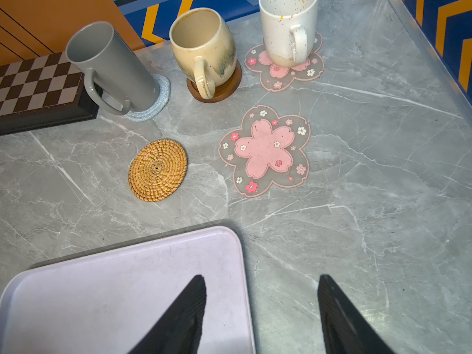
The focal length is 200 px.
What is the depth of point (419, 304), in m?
0.232
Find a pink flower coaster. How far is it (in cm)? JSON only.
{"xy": [312, 72], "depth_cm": 36.1}
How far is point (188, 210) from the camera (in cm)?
31.5
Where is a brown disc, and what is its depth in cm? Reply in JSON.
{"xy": [229, 90], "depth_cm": 36.7}
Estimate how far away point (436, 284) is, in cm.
23.6
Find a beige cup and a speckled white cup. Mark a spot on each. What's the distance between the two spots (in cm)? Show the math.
Beige cup: at (203, 46), depth ≈ 29.1 cm
Speckled white cup: at (286, 28), depth ≈ 29.4 cm
Difference in the image plane ≈ 12.5 cm
Depth difference = 29.4 - 29.1 = 0.3 cm
Distance = sqrt(difference in the image plane^2 + depth difference^2) = sqrt(12.5^2 + 0.3^2) = 12.5 cm
